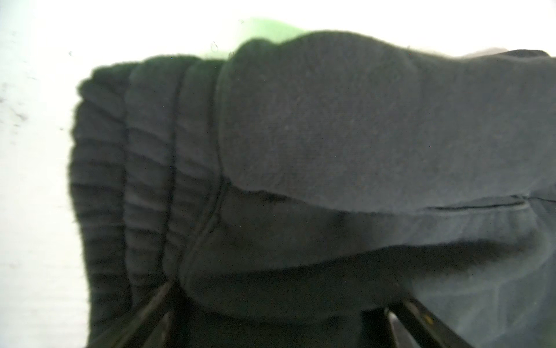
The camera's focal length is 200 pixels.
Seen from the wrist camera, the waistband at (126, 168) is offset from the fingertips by 6 centimetres to the left.
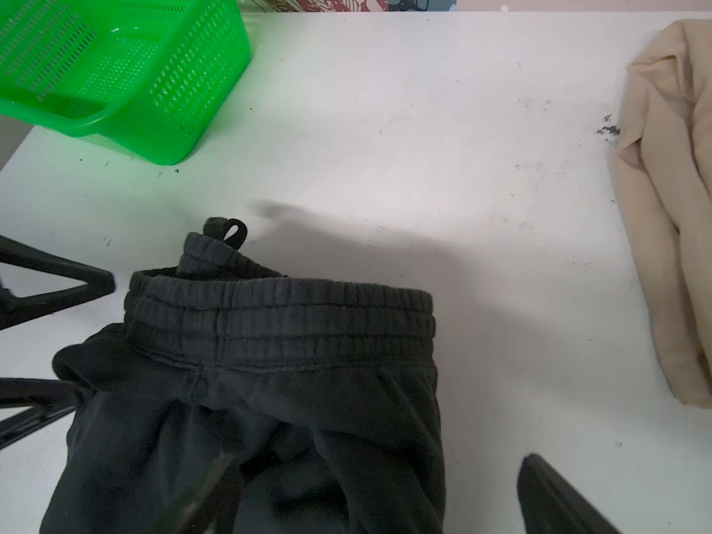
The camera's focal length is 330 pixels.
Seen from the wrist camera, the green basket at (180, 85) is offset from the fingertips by 21 centimetres to the left.
